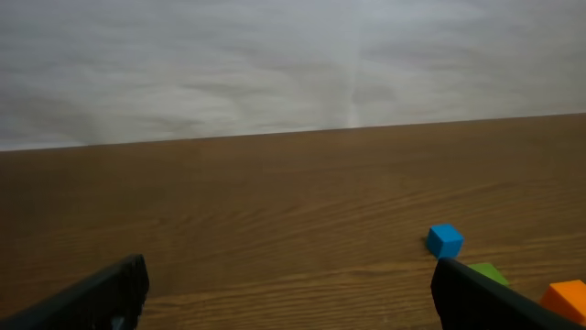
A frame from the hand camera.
Roughly how far is the spot at [324, 302] from the spot at [243, 94] in the actual scene in millimetres?

In the real scene, the spot at [324, 302] and the spot at [243, 94] are separated by 447 mm, point to point.

Roughly how far is the spot at [122, 89] from the spot at [344, 146] in the actual scene in millimetres?

In the real scene, the spot at [122, 89] and the spot at [344, 146] are separated by 451 mm, point to point.

Roughly how far is the spot at [355, 254] from the spot at [356, 37] in the actual scene in millimetres?

In the real scene, the spot at [355, 254] and the spot at [356, 37] are separated by 442 mm, point to point.

whether the spot at [243, 94] is farther from the viewer than the spot at [131, 174]
Return a boolean.

true

Order the spot at [355, 254] and the spot at [344, 146] by distance to the camera: which is closest?

Comparing the spot at [355, 254] with the spot at [344, 146], the nearer to the camera is the spot at [355, 254].

farther from camera: the spot at [122, 89] or the spot at [324, 302]?

Depth comparison of the spot at [122, 89] and the spot at [324, 302]: the farther is the spot at [122, 89].

